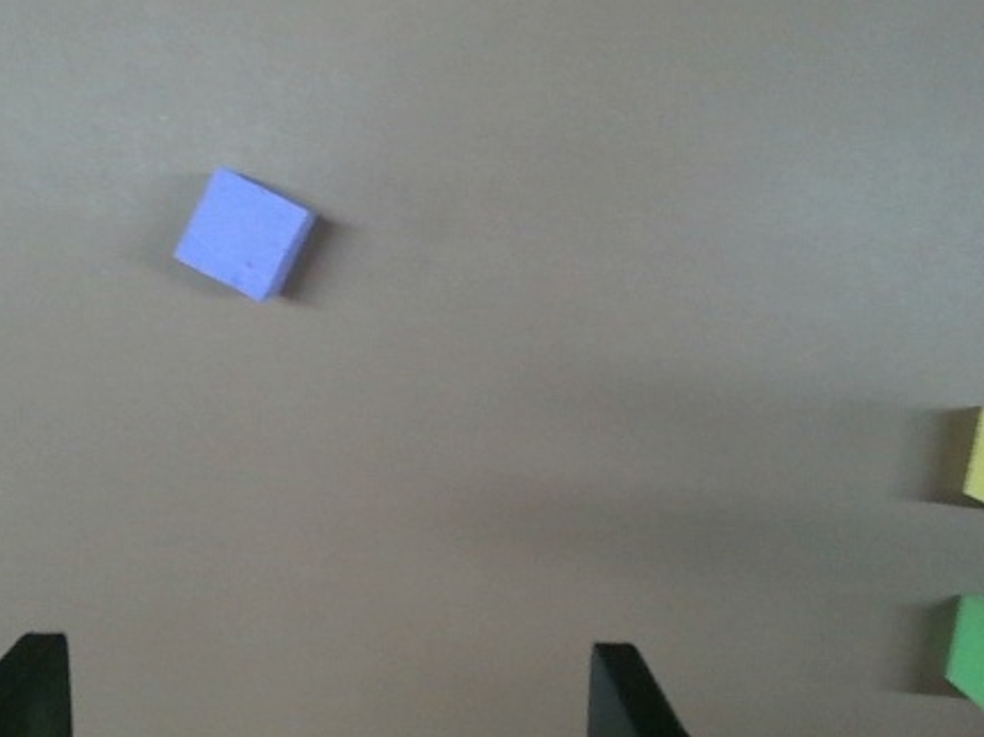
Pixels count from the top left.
Question: How far forward must the end effector still travel before its fingertips draw even with the block located at <245, 236>, in cm? Roughly is fine.
Answer: About 37cm.

Question: Would a move to the left bring the gripper in line with the block located at <245, 236>? Answer yes or no.
Answer: Yes.

Question: In the image, to point at the block located at <245, 236>, up or down for the end effector?
Answer: Up.

